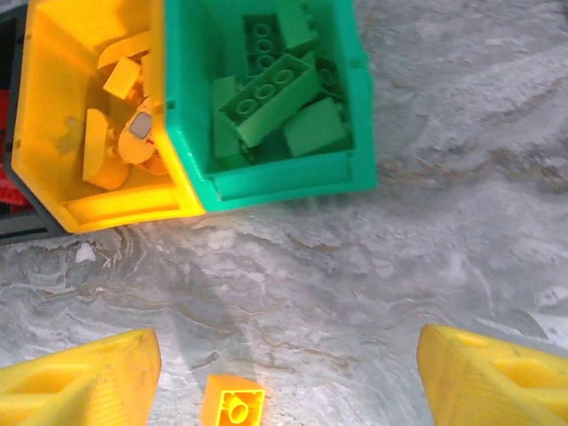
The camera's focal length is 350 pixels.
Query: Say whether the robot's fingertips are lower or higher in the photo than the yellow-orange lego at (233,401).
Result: In the photo, the robot's fingertips appear higher than the yellow-orange lego at (233,401).
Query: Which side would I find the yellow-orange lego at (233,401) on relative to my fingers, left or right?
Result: My answer: left.
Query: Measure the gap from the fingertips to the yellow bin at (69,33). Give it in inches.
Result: 12.8in, roughly.
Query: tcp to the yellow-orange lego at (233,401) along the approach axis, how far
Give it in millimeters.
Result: Roughly 82mm.
